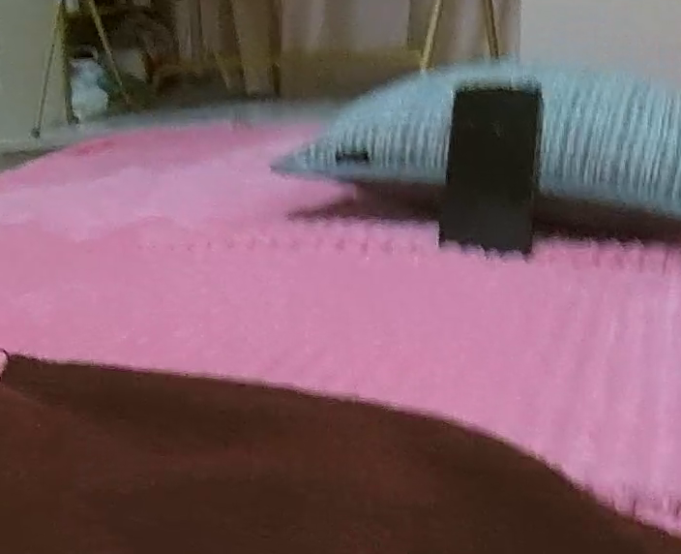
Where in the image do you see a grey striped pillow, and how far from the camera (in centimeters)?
(639,157), 53.8 centimeters

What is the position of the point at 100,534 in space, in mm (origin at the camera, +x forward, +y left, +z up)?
(206, 77, -76)

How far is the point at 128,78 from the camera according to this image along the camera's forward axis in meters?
1.964

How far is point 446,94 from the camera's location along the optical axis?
652 millimetres

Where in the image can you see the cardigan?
(301, 525)

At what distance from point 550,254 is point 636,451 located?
0.917 feet

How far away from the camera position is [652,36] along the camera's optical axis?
1033 mm

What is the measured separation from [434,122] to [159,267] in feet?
0.879

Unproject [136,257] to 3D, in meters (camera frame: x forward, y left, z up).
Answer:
(0.614, 0.177, 0.023)

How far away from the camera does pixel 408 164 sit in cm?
63.5

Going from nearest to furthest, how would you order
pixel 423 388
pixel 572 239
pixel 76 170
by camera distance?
pixel 423 388
pixel 572 239
pixel 76 170

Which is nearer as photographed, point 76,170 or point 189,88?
point 76,170

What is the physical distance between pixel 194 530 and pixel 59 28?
1.897m

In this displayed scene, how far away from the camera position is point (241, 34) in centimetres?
189.2

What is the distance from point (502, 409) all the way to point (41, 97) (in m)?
1.803

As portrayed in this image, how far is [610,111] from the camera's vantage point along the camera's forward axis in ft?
1.889

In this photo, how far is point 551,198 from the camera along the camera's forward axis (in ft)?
1.914

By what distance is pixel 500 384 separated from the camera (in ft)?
1.176

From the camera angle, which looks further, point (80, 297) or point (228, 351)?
point (80, 297)
